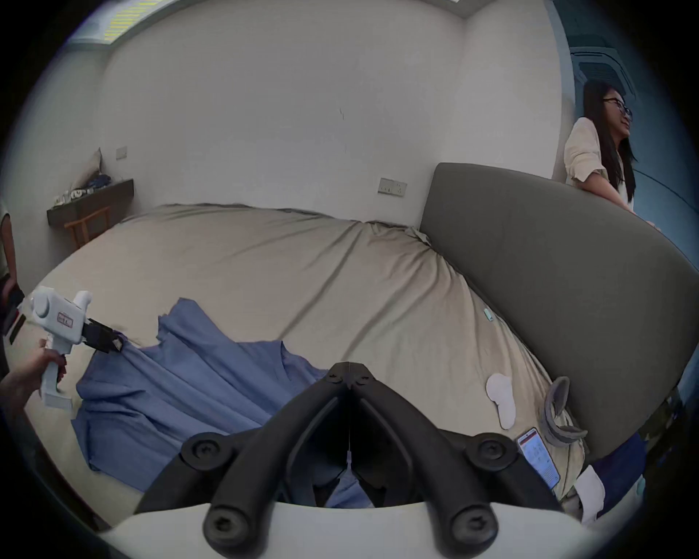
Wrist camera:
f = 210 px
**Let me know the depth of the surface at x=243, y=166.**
104.8 cm.

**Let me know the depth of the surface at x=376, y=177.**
117.1 cm.

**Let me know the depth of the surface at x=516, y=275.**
53.6 cm.

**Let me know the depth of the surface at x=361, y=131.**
101.4 cm.

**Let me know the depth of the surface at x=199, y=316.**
37.9 cm.

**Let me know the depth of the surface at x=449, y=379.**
36.8 cm.

